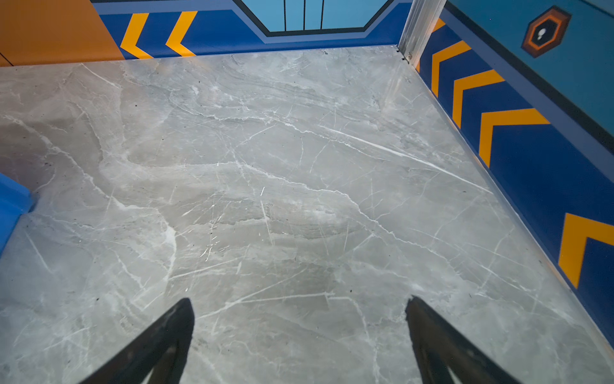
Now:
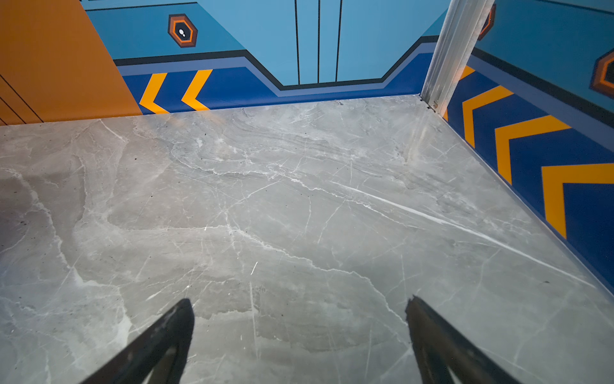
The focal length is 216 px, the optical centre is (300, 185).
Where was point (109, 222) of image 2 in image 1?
[130, 161]
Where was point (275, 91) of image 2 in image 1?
[262, 37]
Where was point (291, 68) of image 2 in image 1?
[278, 13]
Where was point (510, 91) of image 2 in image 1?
[469, 46]
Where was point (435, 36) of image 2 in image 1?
out of view
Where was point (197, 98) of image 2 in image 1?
[182, 42]
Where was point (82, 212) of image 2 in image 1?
[101, 154]
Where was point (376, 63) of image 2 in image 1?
[359, 11]
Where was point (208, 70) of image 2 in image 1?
[193, 12]
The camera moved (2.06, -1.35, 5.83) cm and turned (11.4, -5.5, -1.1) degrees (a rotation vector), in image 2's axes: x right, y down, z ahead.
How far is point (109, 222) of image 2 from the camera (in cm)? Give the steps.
Same point in image 1: (130, 161)
Lens distortion: small
Corrected for the turn = (130, 161) rotated by (-11.4, 5.5, 1.1) degrees = (162, 201)
Parallax in x = 162 - 109 = 53 px
Pixels from centre = 162 - 300 = -138 px
Depth = (focal length * move right - pixels from centre * move ahead) / parallax = (216 * 2.06 - (-138) * 5.83) / 53 = (444.96 - (-804.54)) / 53 = 1249.5 / 53 = 23.6 cm
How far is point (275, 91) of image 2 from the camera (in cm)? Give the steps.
Same point in image 1: (262, 37)
Lens distortion: small, but non-square pixels can throw off triangulation
Estimated depth ≈ 42.8 cm
